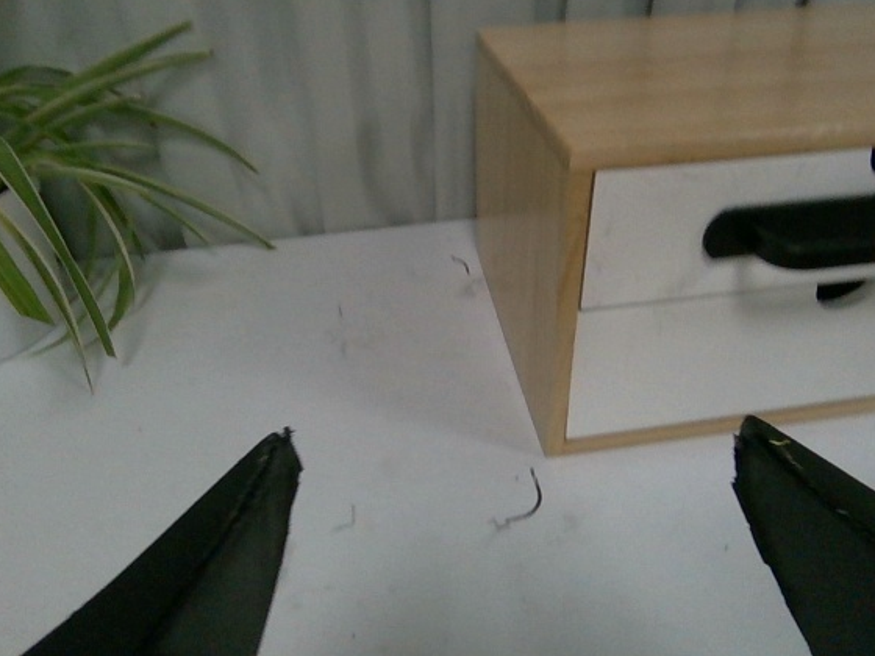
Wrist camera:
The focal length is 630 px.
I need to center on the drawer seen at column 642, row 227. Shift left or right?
right
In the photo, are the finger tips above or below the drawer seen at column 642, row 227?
below
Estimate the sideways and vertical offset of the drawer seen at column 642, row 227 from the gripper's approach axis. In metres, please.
right: 0.090 meters; down: 0.055 meters
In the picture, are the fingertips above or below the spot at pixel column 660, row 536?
above
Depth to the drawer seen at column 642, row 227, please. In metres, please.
approximately 0.303 meters
